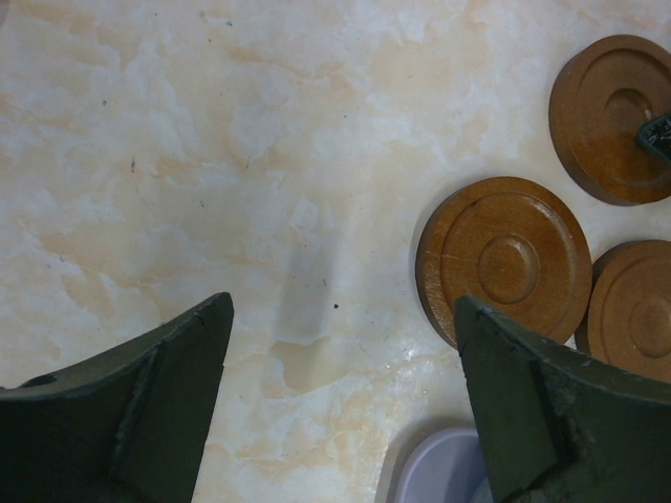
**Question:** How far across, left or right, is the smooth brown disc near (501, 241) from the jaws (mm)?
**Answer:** right 92 millimeters

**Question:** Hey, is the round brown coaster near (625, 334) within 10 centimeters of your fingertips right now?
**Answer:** nope

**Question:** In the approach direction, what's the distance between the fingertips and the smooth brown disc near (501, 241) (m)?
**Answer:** about 0.077 meters

